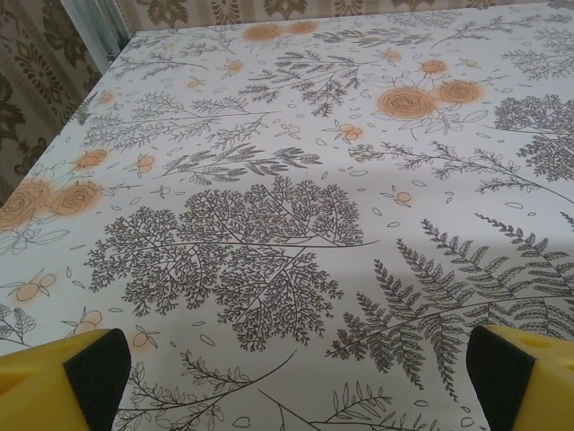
* **viewer distance to the point at <317, 97>:** 27.4 centimetres
* **the point at <133, 19> depth estimate:** 41.1 centimetres
* **the point at <234, 308> distance to camera:** 17.1 centimetres
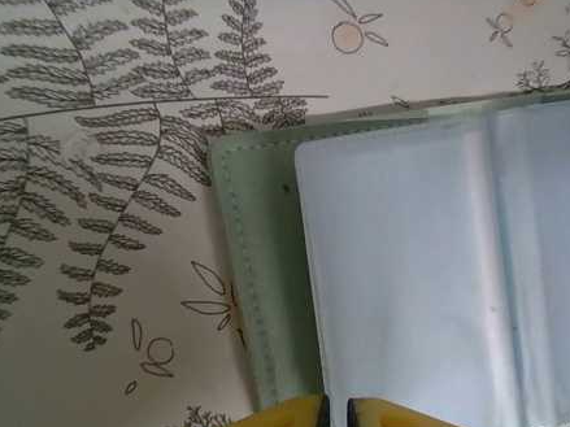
* **viewer distance to the point at <216, 39>:** 11.7 centimetres
* **the point at <116, 255> depth estimate:** 11.1 centimetres
* **the point at <200, 323> distance to camera:** 11.7 centimetres
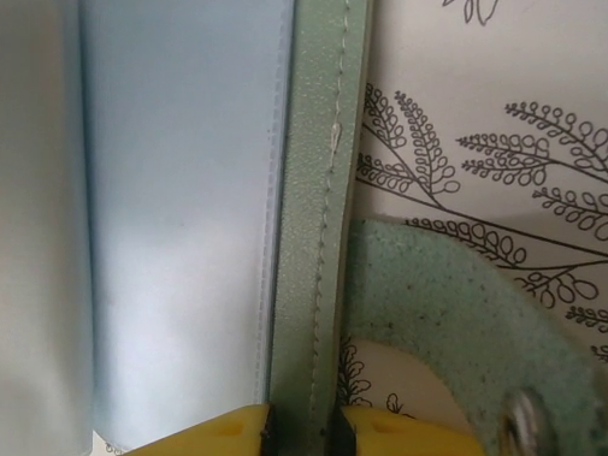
* **viewer distance to the point at <304, 111>:** 7.6 centimetres
* **the point at <337, 141> depth estimate:** 7.5 centimetres
* **the point at <320, 268> distance to camera:** 8.0 centimetres
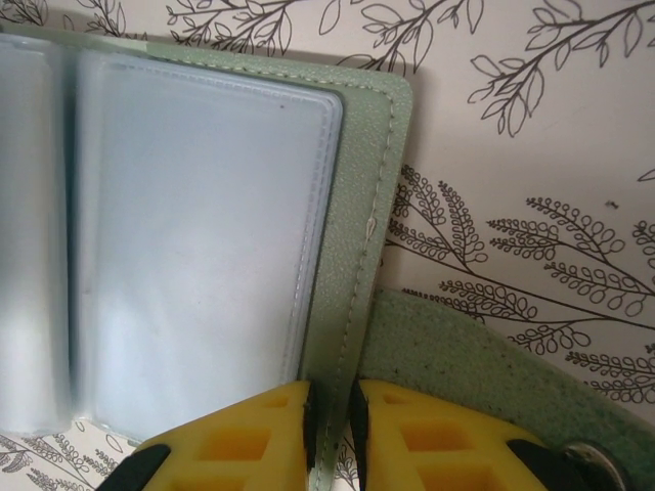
* **viewer distance to the point at <37, 297>:** 9.9 centimetres
* **the point at <60, 336> depth estimate:** 10.4 centimetres
* **the point at <128, 165> distance to camera:** 9.1 centimetres
